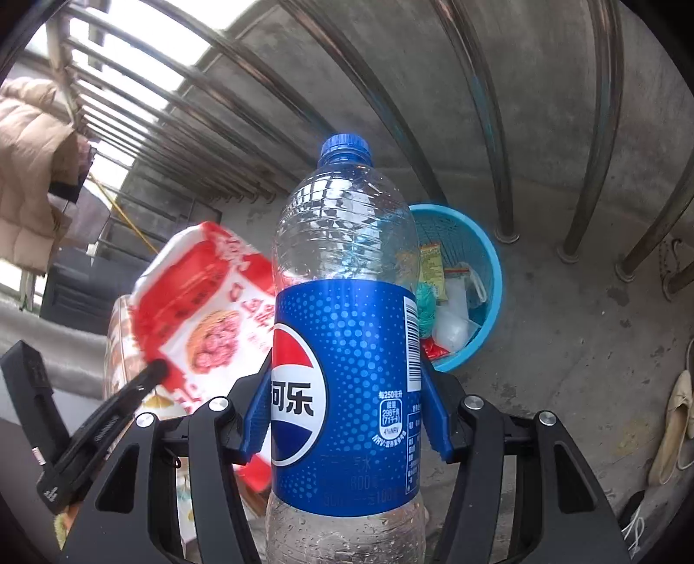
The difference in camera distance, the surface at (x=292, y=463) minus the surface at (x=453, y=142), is -38.7 centimeters.
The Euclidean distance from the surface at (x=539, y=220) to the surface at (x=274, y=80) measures 62.9 centimeters.
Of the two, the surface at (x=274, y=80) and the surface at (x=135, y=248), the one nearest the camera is the surface at (x=274, y=80).
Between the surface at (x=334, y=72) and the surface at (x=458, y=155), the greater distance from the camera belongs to the surface at (x=458, y=155).
